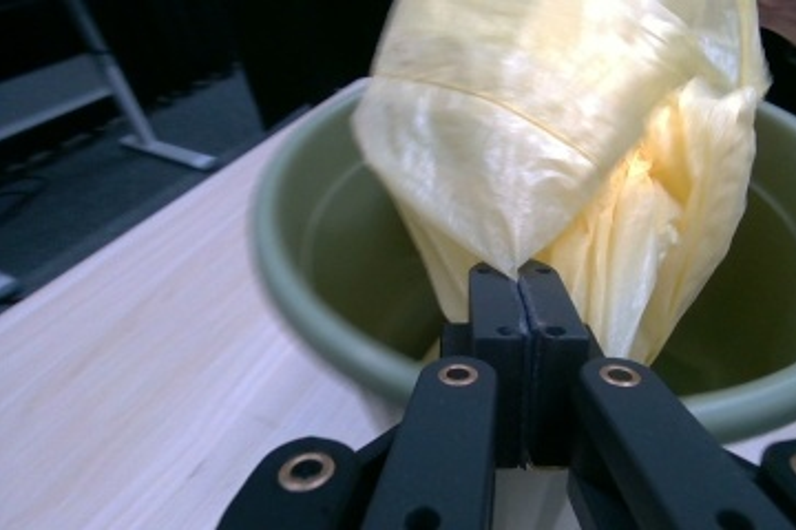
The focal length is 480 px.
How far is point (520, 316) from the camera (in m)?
0.087
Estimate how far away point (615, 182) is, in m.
0.128
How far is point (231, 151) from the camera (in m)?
1.976
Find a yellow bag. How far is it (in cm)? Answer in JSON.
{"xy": [553, 118], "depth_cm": 12.1}
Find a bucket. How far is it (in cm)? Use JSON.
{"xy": [781, 336], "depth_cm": 19.3}
